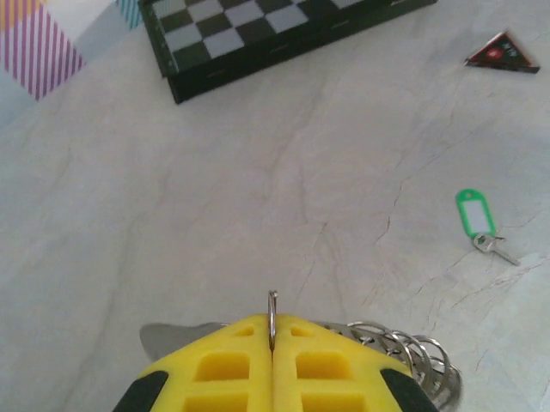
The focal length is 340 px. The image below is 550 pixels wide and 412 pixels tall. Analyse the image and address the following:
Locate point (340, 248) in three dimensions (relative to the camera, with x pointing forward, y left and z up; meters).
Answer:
(0.287, -0.060, -0.035)

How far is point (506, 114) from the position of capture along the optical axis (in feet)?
1.072

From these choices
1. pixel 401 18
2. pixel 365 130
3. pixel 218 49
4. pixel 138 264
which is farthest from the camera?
pixel 401 18

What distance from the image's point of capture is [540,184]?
0.286 metres

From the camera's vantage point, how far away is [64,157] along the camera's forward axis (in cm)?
39.3

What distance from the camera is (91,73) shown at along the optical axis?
465mm

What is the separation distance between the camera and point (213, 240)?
309 millimetres

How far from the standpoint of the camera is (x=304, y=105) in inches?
14.73

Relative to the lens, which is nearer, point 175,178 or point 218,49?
point 175,178

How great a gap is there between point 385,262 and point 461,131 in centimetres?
15.8

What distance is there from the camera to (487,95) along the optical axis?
342mm

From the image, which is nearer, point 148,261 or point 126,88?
point 148,261

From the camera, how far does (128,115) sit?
0.411 metres

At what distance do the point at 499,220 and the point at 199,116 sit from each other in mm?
317

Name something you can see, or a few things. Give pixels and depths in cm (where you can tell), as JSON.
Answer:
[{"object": "chequered board", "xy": [258, 34], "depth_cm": 38.4}, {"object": "keyring", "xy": [271, 306]}, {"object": "green-tagged key", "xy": [474, 215], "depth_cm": 28.2}]

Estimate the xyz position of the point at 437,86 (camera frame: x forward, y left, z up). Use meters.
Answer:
(0.358, -0.179, 0.129)

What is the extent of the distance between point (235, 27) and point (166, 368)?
0.412m

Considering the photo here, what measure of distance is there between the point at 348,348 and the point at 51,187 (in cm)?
40.1
